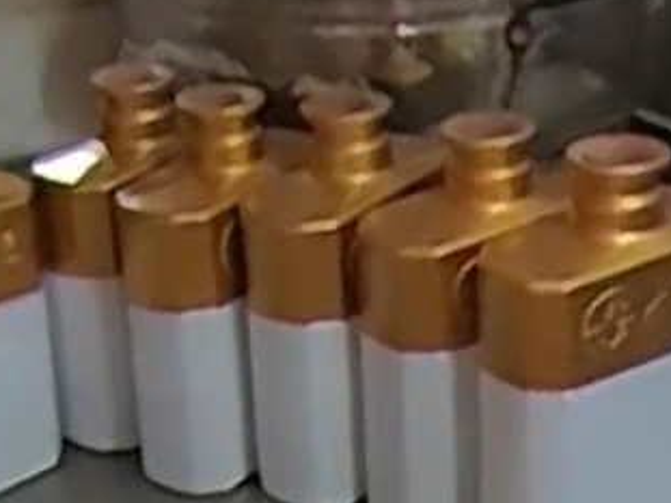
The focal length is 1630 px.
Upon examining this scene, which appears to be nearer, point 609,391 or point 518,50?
point 609,391

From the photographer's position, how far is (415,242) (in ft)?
2.080

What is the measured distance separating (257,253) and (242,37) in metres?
0.305

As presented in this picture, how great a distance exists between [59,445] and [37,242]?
0.337ft

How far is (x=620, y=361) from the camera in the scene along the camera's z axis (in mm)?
598

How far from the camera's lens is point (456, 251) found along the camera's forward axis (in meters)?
0.633

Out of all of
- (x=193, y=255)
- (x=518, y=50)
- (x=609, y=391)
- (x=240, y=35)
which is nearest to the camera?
(x=609, y=391)

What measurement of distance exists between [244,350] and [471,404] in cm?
10.4

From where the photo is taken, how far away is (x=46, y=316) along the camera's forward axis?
0.681 m

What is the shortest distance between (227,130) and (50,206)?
79mm

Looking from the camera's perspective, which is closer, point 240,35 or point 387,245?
point 387,245

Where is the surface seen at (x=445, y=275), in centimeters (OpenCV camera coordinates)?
(4.3, 0.9, 63.7)

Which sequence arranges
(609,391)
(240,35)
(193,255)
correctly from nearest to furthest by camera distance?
1. (609,391)
2. (193,255)
3. (240,35)

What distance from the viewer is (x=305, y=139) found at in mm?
668

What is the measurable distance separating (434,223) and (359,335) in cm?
5.6

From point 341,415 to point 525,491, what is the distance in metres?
0.091

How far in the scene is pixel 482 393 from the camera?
2.016 feet

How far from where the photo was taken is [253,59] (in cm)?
95.7

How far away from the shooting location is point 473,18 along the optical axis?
75.6cm

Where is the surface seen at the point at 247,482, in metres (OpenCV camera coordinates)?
(-0.038, 0.099, 0.698)

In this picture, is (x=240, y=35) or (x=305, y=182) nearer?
(x=305, y=182)

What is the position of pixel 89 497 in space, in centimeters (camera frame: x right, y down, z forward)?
(-10.9, 10.9, 71.7)

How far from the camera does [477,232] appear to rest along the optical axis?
2.067ft
